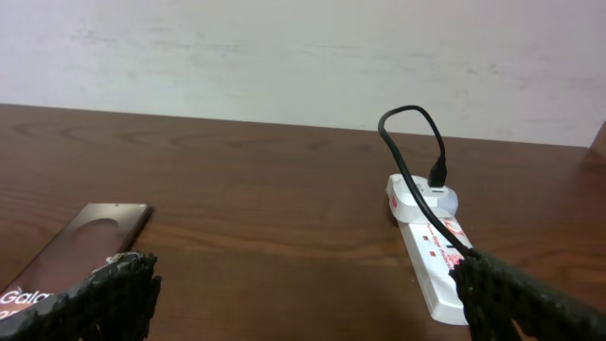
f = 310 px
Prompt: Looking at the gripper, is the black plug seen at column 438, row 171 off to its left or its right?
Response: Right.

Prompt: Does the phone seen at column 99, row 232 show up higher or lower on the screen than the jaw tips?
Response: Higher.

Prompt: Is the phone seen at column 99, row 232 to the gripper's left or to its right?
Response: Left.

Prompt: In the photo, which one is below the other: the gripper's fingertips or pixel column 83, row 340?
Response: Pixel column 83, row 340.

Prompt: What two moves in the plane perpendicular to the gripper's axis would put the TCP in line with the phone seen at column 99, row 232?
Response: 8.5 in left / 5.0 in down.

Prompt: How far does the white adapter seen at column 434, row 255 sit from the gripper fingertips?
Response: About 9.9 in.

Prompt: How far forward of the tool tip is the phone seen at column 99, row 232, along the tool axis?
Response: About 7.7 in.

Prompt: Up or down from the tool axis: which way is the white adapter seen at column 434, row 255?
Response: Down.

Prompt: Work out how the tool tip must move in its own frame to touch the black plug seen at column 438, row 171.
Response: 5.9 in right / 2.7 in down / 9.1 in forward.

